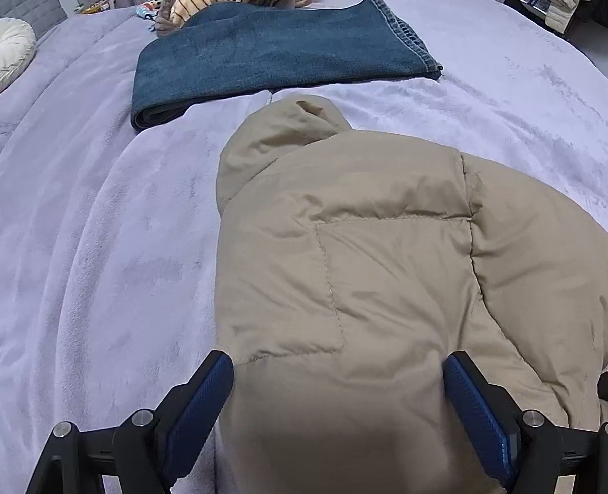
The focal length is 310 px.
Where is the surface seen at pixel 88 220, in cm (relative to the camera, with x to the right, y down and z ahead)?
(-20.5, -2.9, 24.5)

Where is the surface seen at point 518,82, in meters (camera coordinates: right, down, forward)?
(0.381, -0.318, 0.415)

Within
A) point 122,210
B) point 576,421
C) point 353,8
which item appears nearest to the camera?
point 576,421

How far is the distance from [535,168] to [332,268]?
32.2cm

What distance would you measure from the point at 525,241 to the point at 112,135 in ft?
1.376

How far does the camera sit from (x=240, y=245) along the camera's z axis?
12.9 cm

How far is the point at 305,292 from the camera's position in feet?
0.349

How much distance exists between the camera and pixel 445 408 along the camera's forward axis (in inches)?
3.39

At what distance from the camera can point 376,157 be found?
0.415 feet

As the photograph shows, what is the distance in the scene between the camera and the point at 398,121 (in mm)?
324

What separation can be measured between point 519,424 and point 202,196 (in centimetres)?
27.7

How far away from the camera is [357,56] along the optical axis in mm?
368

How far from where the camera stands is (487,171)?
0.373 ft

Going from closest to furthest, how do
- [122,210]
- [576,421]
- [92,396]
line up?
1. [576,421]
2. [92,396]
3. [122,210]

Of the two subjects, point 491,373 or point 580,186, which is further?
point 580,186

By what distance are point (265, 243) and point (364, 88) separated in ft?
1.072

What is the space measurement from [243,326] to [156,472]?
64 millimetres

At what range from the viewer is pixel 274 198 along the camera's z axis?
0.126m

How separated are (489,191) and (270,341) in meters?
0.102

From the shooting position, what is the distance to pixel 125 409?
17.1cm

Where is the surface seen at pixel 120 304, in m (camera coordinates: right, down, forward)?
(-0.147, 0.042, 0.213)

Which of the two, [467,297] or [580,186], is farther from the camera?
[580,186]
